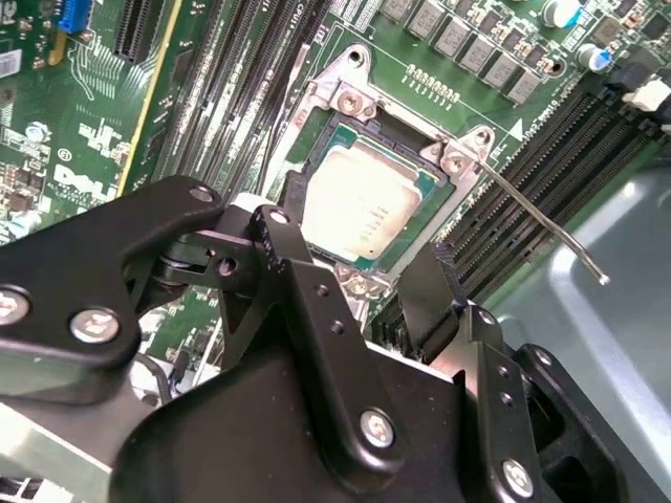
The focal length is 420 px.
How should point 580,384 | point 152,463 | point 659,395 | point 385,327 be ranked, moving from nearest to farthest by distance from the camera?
point 152,463, point 659,395, point 580,384, point 385,327

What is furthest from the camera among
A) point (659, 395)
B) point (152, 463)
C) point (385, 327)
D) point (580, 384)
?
point (385, 327)

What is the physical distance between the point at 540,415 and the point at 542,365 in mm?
13

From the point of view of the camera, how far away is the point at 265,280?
0.325ft

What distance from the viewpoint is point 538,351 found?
116mm

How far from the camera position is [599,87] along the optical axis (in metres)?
0.135

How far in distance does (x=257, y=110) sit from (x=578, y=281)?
0.482 feet

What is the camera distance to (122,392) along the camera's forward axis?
6.3 centimetres

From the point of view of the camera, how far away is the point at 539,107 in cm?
15.0

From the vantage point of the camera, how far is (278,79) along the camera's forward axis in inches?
5.70

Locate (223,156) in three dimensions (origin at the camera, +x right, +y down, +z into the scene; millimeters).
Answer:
(-43, -36, 161)

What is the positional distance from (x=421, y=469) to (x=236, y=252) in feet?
0.208

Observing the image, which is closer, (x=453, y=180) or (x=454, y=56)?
(x=454, y=56)

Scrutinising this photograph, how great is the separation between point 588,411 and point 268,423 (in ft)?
0.265

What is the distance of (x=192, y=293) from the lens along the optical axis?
205 mm

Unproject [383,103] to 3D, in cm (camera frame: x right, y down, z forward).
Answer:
(1.7, -5.1, 14.4)

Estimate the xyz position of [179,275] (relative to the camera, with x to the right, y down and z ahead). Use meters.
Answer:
(-0.036, 0.006, 0.097)

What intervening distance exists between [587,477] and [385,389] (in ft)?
0.177

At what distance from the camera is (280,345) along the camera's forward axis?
0.078m

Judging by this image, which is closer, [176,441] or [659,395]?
[176,441]

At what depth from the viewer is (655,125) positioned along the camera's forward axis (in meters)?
0.140

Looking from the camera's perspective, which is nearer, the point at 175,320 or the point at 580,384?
the point at 580,384

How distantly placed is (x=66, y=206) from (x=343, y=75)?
0.130 metres
